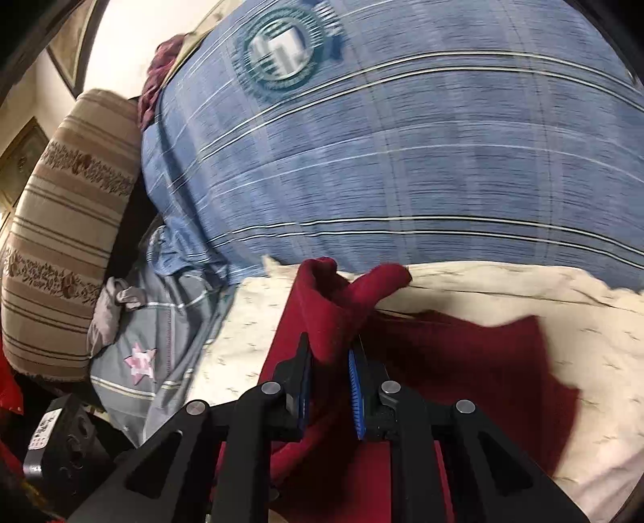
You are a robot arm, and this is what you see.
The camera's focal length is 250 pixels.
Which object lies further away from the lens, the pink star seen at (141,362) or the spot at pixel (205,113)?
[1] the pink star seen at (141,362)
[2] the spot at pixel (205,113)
[1] the pink star seen at (141,362)
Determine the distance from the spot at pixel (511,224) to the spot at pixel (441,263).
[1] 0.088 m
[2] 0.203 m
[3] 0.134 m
[1] 0.088 m
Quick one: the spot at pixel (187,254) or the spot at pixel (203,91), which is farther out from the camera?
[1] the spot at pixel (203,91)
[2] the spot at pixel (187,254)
[2] the spot at pixel (187,254)
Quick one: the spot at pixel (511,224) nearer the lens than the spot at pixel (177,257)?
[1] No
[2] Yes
[2] Yes
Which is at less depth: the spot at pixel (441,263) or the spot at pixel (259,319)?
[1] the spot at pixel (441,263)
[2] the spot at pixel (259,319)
[1] the spot at pixel (441,263)
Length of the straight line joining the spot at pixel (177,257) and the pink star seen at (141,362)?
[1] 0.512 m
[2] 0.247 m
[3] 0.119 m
[2] 0.247 m
